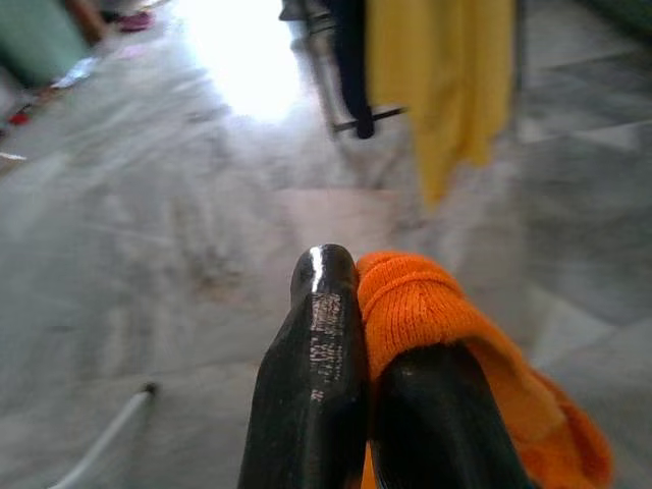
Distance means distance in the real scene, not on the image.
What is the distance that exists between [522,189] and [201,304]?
2.629ft

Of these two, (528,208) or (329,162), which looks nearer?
(528,208)

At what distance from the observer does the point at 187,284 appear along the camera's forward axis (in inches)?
40.53

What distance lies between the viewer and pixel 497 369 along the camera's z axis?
73 mm

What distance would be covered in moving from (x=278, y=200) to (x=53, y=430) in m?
0.737

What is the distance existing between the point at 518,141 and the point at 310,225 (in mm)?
574

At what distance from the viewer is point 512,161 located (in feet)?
3.344

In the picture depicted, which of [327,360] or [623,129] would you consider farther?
[623,129]

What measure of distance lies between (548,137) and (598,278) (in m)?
0.394

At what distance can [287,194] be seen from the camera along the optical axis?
1150 mm

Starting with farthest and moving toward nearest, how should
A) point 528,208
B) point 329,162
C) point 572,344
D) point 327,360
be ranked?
point 329,162 > point 528,208 > point 572,344 > point 327,360

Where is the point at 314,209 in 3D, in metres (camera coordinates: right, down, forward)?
(-0.037, -0.092, 1.089)

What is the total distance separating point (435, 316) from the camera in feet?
0.203

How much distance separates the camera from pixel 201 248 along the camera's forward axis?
1096 millimetres

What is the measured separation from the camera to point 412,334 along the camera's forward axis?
0.062 m

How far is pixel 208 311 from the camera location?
0.968m

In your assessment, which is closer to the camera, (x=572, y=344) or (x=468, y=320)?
(x=468, y=320)

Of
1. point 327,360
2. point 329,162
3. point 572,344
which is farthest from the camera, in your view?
point 329,162

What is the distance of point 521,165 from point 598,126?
22.4cm

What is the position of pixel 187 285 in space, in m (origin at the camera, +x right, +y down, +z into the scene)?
(-0.348, 0.102, 1.027)

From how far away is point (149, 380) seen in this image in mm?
902

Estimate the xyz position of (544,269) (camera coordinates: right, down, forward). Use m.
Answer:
(0.451, 0.052, 0.863)

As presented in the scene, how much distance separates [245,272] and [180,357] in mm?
239
